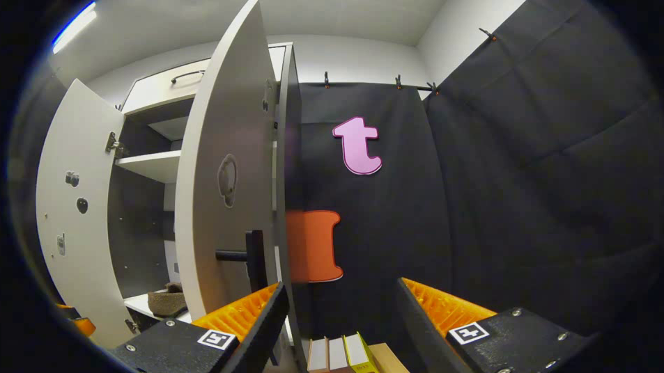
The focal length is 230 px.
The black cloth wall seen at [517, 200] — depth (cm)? 55.9 cm
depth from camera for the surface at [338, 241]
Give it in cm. 75.6 cm
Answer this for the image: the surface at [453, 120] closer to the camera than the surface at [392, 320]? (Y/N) N
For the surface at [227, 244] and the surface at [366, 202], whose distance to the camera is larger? the surface at [366, 202]
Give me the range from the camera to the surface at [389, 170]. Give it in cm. 84.0 cm
